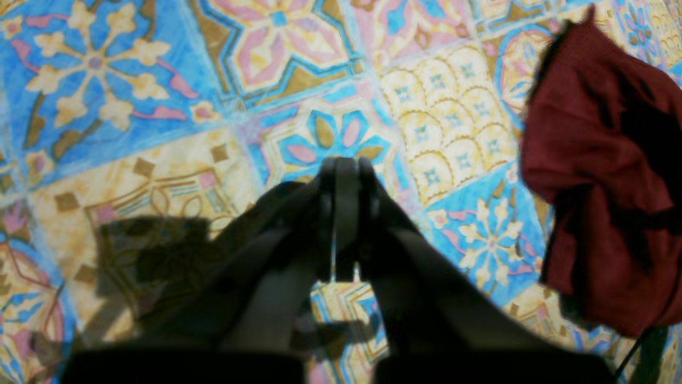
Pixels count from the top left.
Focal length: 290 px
1. Which of the point at (x=434, y=202) and the t-shirt @ (x=586, y=160) is the camera farther from?
t-shirt @ (x=586, y=160)
2. Could you estimate how much farther the point at (x=594, y=198) is from the camera than the point at (x=397, y=126) (cm)? Just the number.
3.8
3. Measure the point at (x=397, y=126) to the t-shirt @ (x=586, y=160), straight line. I need it in cm. Just the number.
16.3
4. Can you estimate how far the point at (x=101, y=127) is from the point at (x=434, y=202) (cm)? Just the number.
18.3
5. Which lies at a shorter distance from the camera: the point at (x=575, y=252) or the point at (x=101, y=127)?
point at (x=101, y=127)
6. Which lies at a shorter distance from the camera: the point at (x=563, y=216) or the point at (x=184, y=215)?
point at (x=184, y=215)
